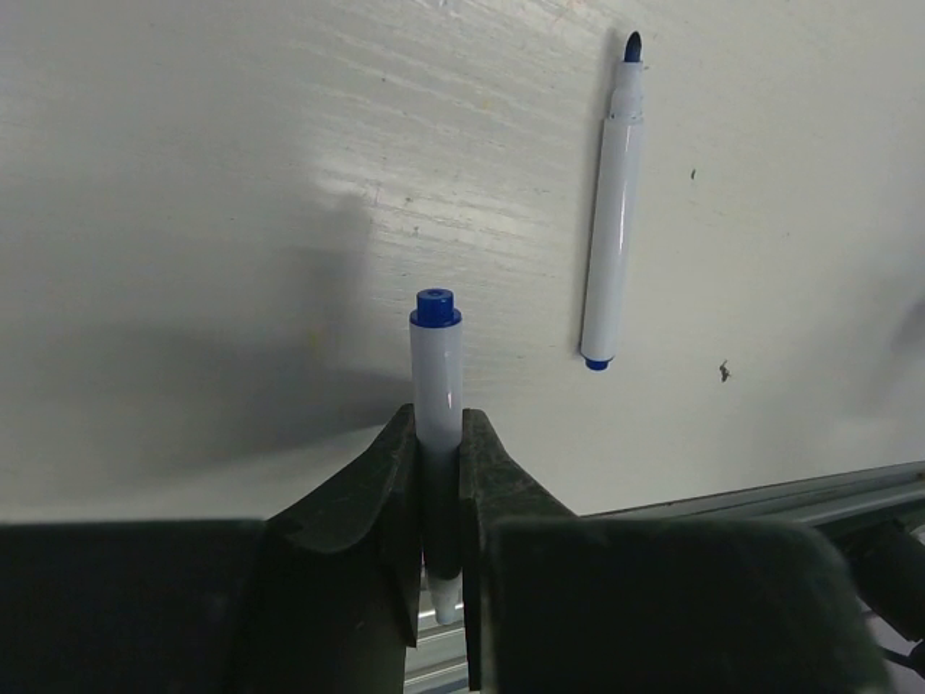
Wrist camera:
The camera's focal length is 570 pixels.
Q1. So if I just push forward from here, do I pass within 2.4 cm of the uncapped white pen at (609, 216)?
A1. no

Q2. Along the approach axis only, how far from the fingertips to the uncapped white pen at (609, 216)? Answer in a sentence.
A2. Projected onto the approach axis, the distance from the fingertips to the uncapped white pen at (609, 216) comes to 3.4 cm.

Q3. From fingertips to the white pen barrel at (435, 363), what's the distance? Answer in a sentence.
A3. Measured at the fingertips, my distance to the white pen barrel at (435, 363) is 4.5 cm.

